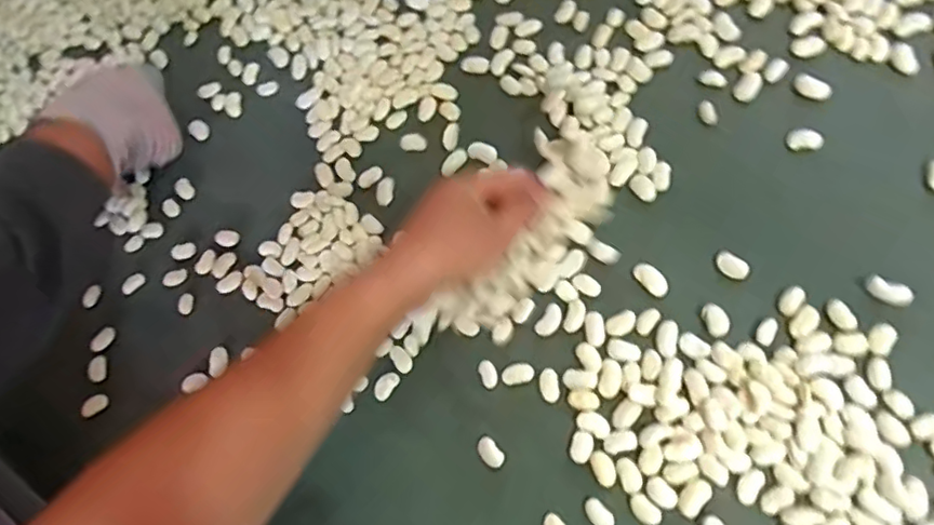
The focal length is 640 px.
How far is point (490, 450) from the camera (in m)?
0.422
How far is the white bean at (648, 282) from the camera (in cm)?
43.2
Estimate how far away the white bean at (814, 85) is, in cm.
44.3
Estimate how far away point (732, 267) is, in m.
0.421
